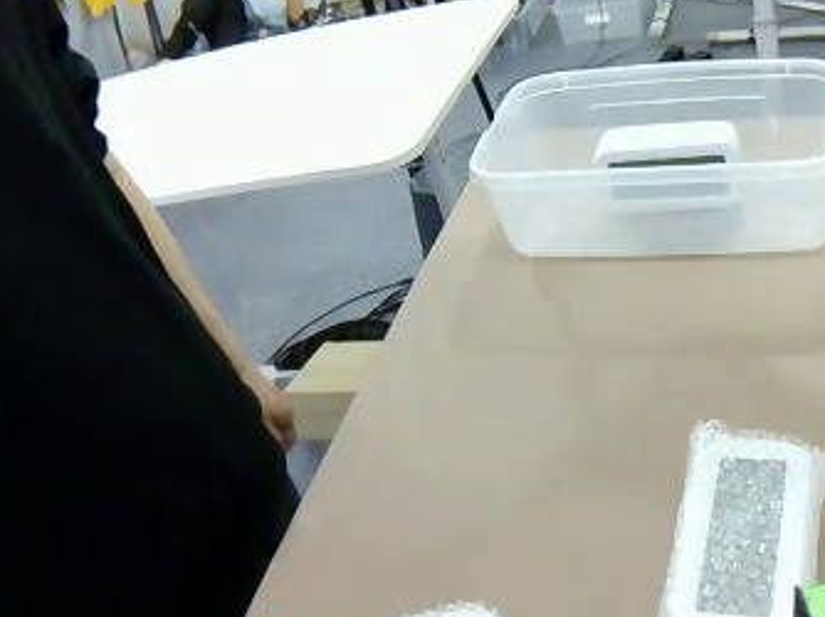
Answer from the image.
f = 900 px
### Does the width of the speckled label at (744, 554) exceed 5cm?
no

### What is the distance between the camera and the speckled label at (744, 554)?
Roughly 48.0cm.

